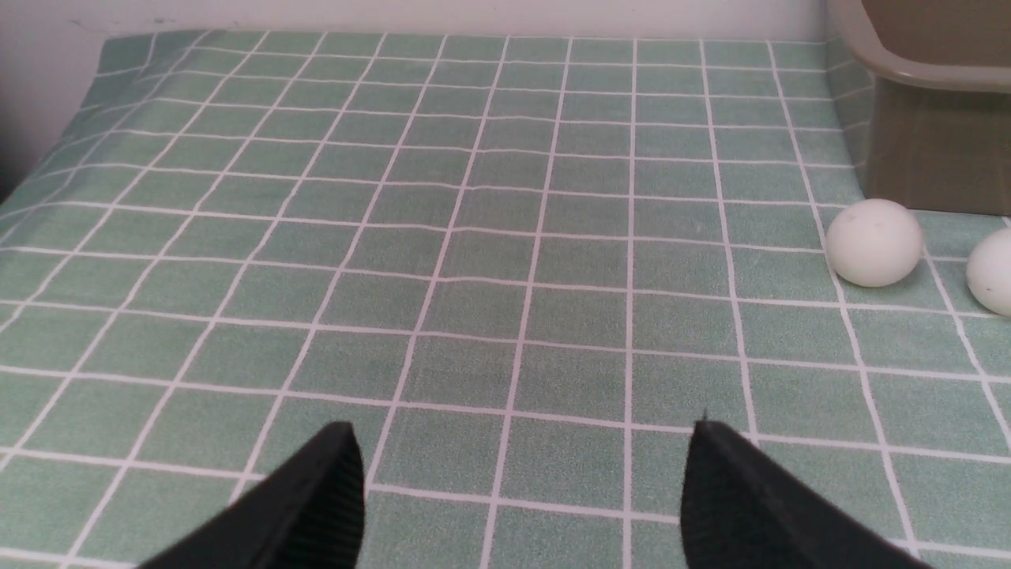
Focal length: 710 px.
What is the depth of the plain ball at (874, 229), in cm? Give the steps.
True size ≈ 4.0 cm
Edges: (874, 198), (874, 287)
Apparent size = 287 - 198 = 89 px
Distance from the camera = focal length * true size / apparent size = 710 * 4.0 / 89 = 31.9 cm
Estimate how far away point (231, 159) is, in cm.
42.5
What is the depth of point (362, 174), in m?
0.41
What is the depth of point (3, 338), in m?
0.32
